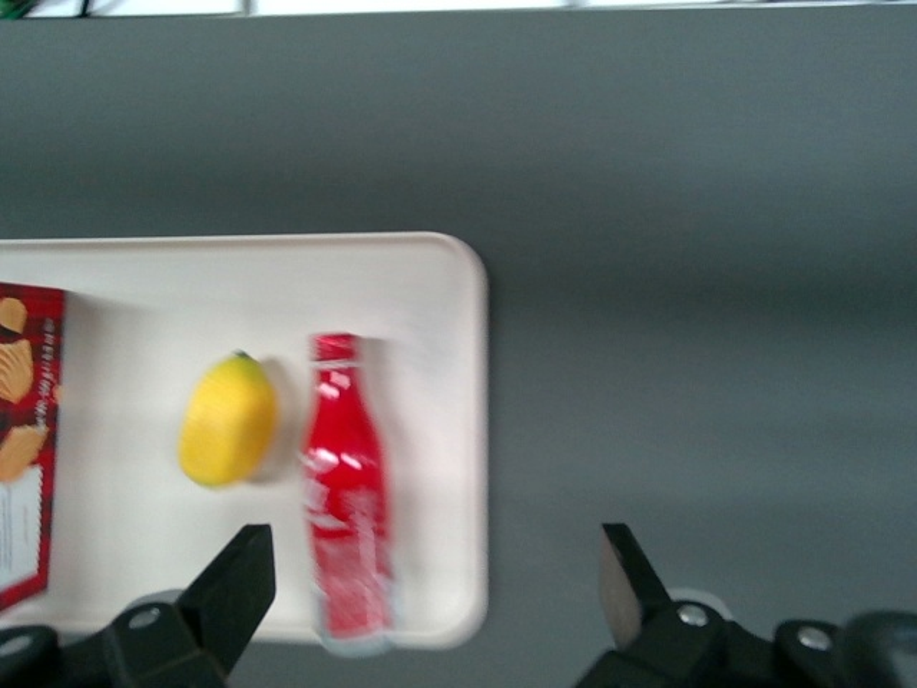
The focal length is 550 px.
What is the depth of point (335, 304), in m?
0.383
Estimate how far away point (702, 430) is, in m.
0.368
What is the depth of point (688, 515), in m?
0.367
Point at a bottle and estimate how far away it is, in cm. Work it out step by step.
Location: (341, 450)
Opposite edges: (306, 497), (386, 492)
Span in the image = sqrt((386 - 306)**2 + (497 - 492)**2) = 80 px
Real span ~ 4.8 cm
Distance from the camera = focal length * real span / span in the image = 550 * 4.8 / 80 = 33.0 cm
